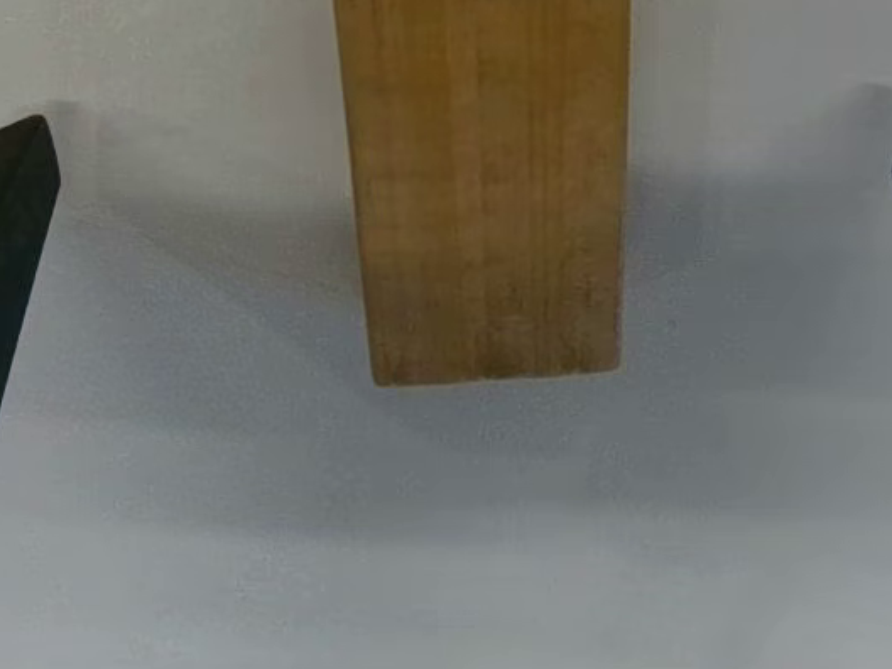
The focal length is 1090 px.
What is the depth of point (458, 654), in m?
0.21
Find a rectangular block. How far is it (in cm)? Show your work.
Pixel: (478, 103)
Opposite edges: (345, 117), (628, 98)
Span in the image = √((628 - 345)² + (117 - 98)²) = 284 px
Physical span ≈ 3.5 cm
Depth = focal length · physical span / span in the image = 1090 · 3.5 / 284 = 13.4 cm
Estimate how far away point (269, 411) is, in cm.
18.5
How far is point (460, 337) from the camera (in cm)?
15.0
